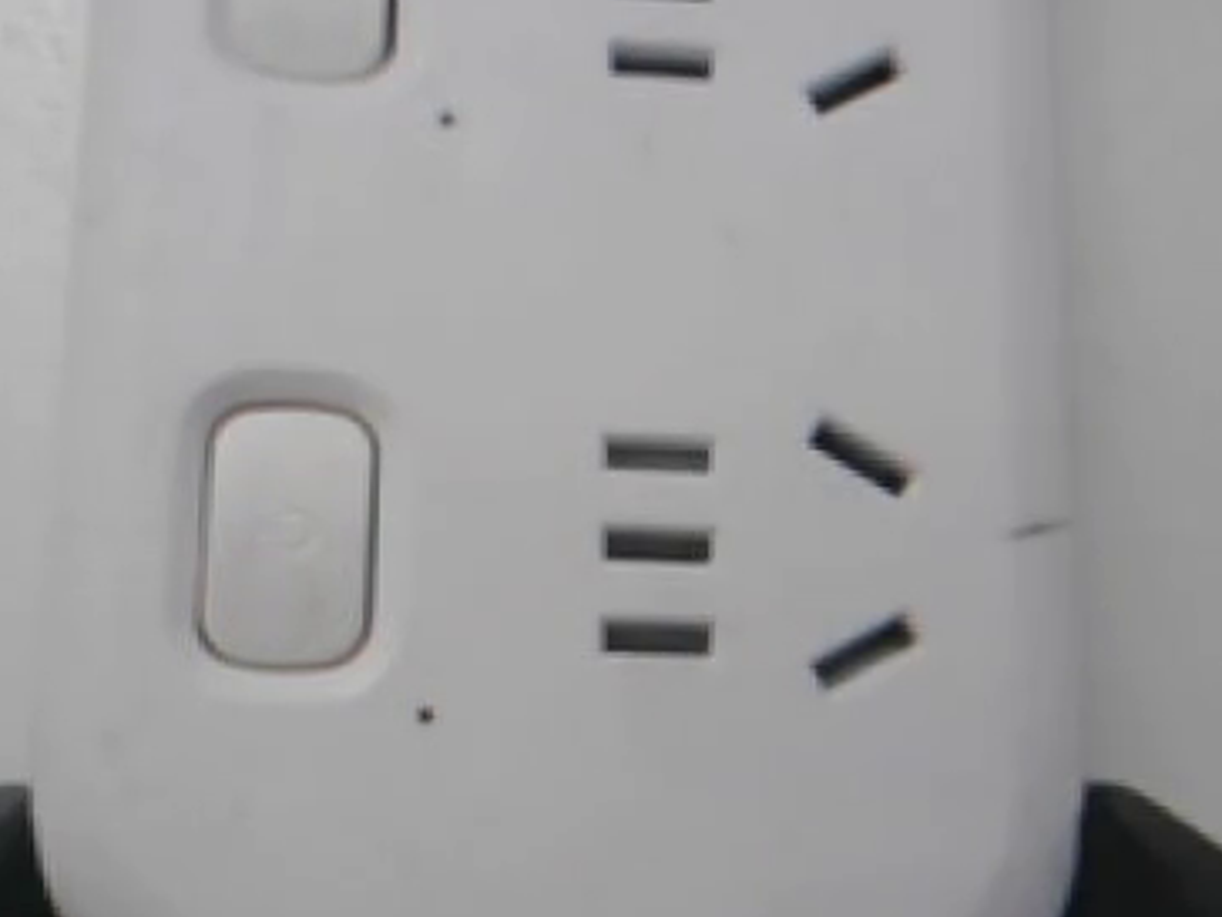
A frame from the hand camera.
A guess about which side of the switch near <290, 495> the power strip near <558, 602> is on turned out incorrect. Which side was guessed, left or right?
left
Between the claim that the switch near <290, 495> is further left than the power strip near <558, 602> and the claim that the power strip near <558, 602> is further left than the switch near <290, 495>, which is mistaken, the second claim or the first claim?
the second claim
